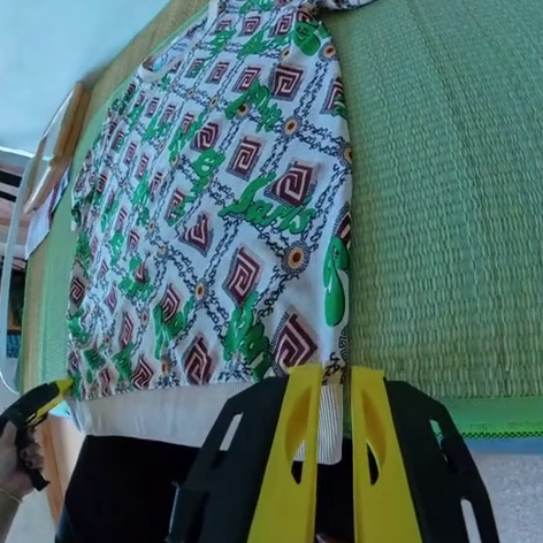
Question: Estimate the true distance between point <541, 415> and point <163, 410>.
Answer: 333 millimetres.

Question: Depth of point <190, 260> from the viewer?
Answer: 340 millimetres.

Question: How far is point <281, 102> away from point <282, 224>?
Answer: 143 millimetres.

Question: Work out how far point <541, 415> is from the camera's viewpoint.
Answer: 118 millimetres.

